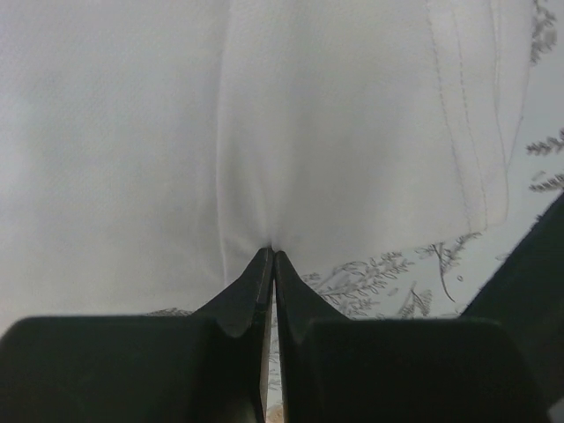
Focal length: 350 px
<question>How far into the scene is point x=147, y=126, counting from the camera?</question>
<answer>approximately 117 millimeters</answer>
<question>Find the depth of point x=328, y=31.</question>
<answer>approximately 106 millimeters</answer>
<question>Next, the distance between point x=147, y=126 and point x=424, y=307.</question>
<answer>approximately 157 millimeters</answer>
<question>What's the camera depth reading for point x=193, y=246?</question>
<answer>approximately 144 millimeters</answer>
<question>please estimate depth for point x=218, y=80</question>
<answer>approximately 111 millimeters</answer>
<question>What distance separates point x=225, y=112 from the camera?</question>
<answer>approximately 116 millimeters</answer>
